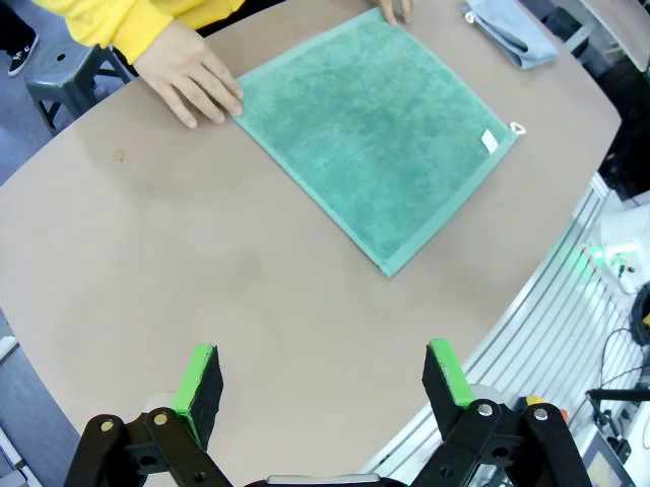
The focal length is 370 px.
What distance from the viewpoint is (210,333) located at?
39.3 cm

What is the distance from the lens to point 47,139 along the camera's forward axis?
46.44 inches

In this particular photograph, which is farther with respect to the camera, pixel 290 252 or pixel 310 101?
pixel 310 101

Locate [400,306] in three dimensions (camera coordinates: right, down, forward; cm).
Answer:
(9.4, 7.0, 44.1)

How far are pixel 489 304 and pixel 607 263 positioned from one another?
496 millimetres

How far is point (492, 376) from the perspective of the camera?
58.8 cm

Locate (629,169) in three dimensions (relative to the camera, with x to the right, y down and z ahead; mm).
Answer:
(1465, -382, 1304)

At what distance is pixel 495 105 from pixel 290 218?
41.2 centimetres

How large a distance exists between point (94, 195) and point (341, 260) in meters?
0.322

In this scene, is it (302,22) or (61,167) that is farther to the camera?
(302,22)

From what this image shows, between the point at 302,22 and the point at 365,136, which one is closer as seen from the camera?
the point at 365,136

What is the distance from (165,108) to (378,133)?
296 millimetres

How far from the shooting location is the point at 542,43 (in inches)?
23.86

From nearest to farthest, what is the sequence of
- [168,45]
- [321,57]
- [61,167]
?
[168,45], [61,167], [321,57]

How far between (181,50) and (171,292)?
288mm

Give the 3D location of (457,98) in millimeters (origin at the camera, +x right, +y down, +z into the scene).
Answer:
(217, -244, 538)

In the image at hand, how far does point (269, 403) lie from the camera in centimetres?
38.7

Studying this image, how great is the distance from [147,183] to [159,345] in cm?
19.7

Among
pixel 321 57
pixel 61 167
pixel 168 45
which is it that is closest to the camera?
pixel 168 45

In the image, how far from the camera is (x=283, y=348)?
0.404 meters

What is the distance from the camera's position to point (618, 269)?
673 millimetres

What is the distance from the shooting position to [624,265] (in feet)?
2.157

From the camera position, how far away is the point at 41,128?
1.177 metres
